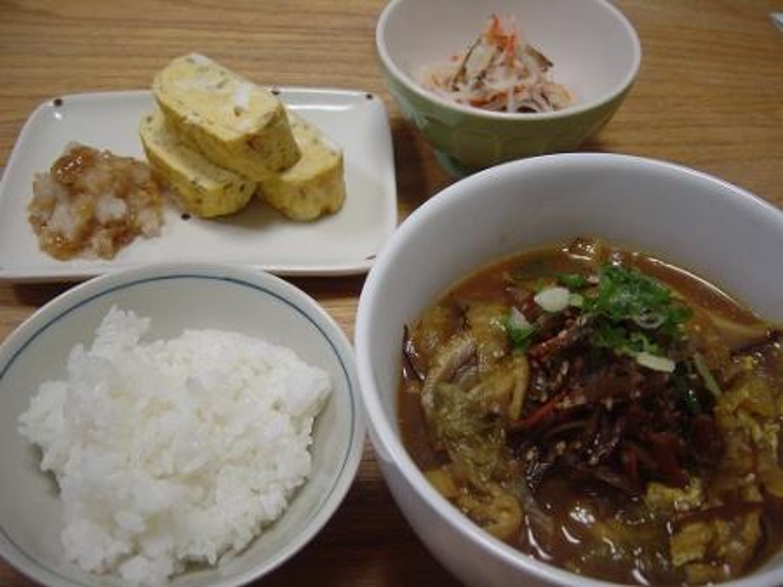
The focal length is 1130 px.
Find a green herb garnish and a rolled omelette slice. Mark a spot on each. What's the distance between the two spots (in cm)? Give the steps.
Green herb garnish: pixel (634, 312), depth ~ 34.4 cm
Rolled omelette slice: pixel (227, 117), depth ~ 46.7 cm
Offset across the image ~ 16.3 cm
Depth offset = 46.7 - 34.4 = 12.3 cm
Total distance = sqrt(offset across the image**2 + depth offset**2) = sqrt(16.3**2 + 12.3**2) = 20.4 cm
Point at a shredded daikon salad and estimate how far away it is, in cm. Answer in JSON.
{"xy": [498, 74], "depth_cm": 49.7}
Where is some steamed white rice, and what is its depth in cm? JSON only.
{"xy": [173, 445], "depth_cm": 36.3}
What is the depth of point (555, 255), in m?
0.39
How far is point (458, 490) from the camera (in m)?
0.34
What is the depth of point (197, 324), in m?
0.42
